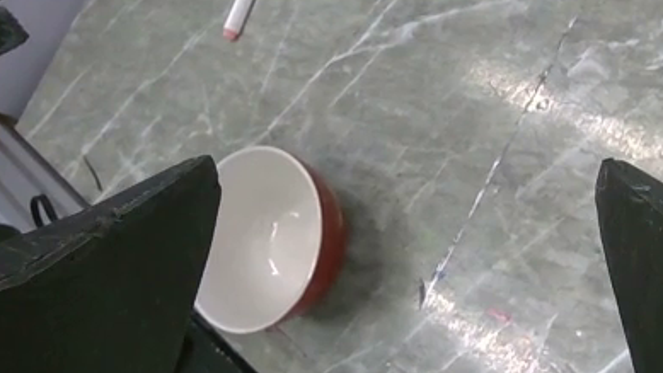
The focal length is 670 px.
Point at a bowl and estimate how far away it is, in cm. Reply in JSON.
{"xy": [280, 232], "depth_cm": 47.1}
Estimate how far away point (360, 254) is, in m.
0.453
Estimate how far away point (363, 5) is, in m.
0.515
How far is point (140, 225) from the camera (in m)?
0.112
